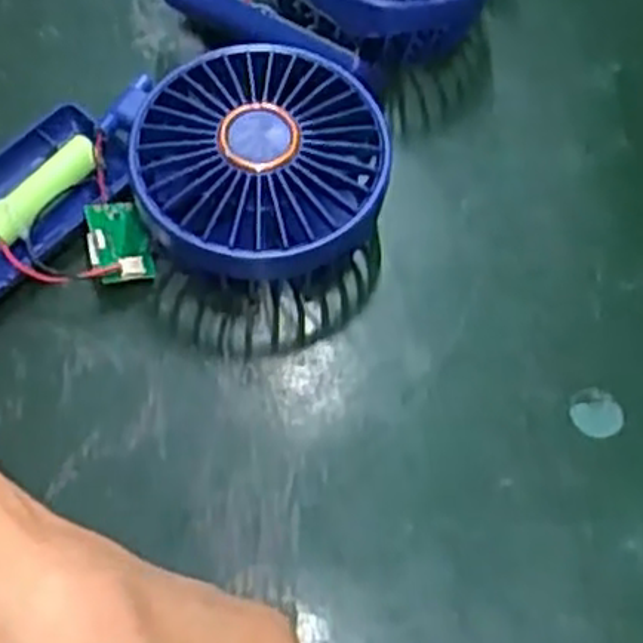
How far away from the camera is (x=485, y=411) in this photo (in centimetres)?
33.1

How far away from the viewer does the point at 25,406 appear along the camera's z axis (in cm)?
32.5

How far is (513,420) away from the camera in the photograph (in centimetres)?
33.1

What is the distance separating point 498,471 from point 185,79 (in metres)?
0.168

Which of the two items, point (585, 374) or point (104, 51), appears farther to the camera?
point (104, 51)

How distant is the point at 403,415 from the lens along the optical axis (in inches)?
13.00

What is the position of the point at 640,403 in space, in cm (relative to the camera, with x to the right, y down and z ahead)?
(10.4, 2.6, 33.3)

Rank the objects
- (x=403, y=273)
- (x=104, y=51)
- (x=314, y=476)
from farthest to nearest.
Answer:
1. (x=104, y=51)
2. (x=403, y=273)
3. (x=314, y=476)

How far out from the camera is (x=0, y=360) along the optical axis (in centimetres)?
33.1

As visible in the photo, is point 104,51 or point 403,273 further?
point 104,51

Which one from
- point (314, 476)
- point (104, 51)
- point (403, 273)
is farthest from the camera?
point (104, 51)

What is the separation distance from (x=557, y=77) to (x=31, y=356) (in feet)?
0.768

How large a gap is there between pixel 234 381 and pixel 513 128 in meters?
0.152

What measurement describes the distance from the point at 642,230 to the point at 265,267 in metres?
0.147

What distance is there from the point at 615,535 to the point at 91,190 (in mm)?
208

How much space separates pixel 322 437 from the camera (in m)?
0.325

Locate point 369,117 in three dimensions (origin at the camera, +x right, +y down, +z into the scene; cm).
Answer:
(1.6, -6.9, 32.7)

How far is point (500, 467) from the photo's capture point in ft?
1.059

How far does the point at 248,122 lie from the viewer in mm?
321

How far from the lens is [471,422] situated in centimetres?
33.0

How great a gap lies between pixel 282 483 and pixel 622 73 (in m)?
0.220

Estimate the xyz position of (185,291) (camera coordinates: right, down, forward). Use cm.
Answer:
(-4.8, -1.1, 34.9)
